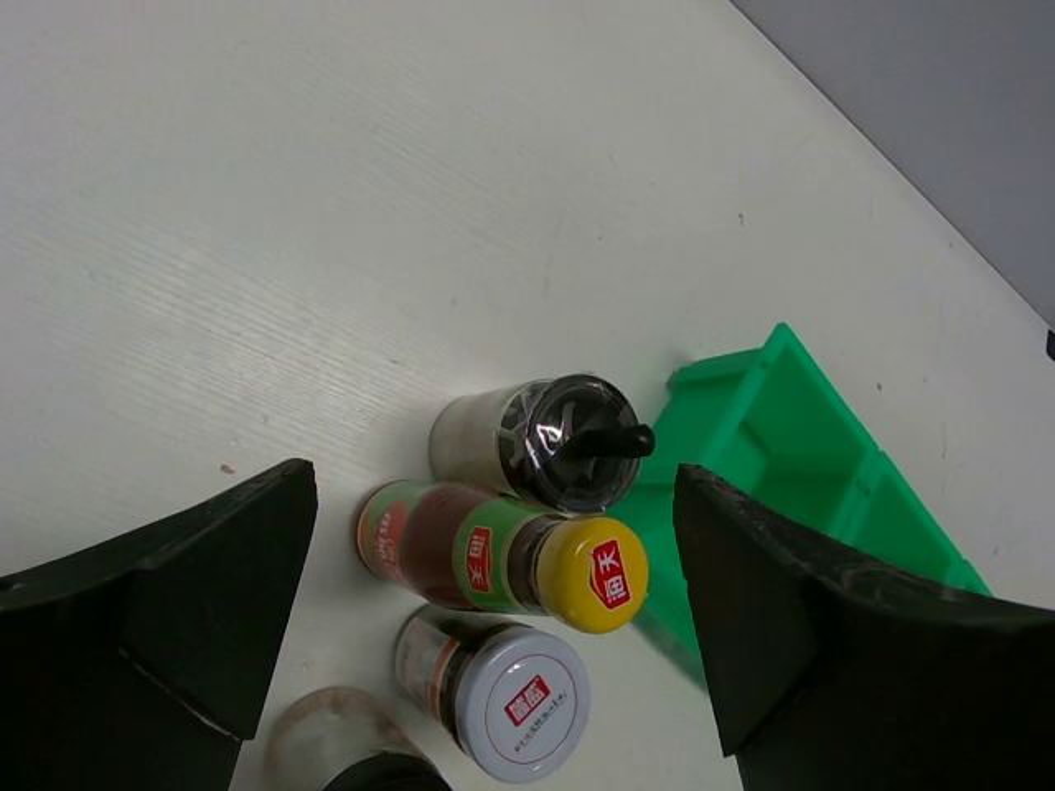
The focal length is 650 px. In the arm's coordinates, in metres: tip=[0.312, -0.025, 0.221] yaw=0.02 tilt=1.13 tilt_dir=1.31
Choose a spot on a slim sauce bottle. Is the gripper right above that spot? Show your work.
Slim sauce bottle: pixel (470, 547)
Where the gripper would land: (295, 494)
Gap right in the picture ≈ 0.032 m
Gap up in the picture ≈ -0.021 m
Picture right, in the arm's axes = (cos(yaw), sin(yaw)) = (cos(0.02), sin(0.02)) = (1.000, 0.020)
Picture up, in the arm's axes = (-sin(yaw), cos(yaw)) = (-0.020, 1.000)
Move = gap right * picture right + gap up * picture up = 0.032 * (1.000, 0.020) + (-0.021) * (-0.020, 1.000) = (0.032, -0.020) m
Target = tip + move = (0.312, -0.025) + (0.032, -0.020) = (0.344, -0.045) m
Length of the move = sqrt(0.032^2 + (-0.020)^2) = 0.038 m
Lined up (within 0.02 m)? 0.038 >= 0.02, so no
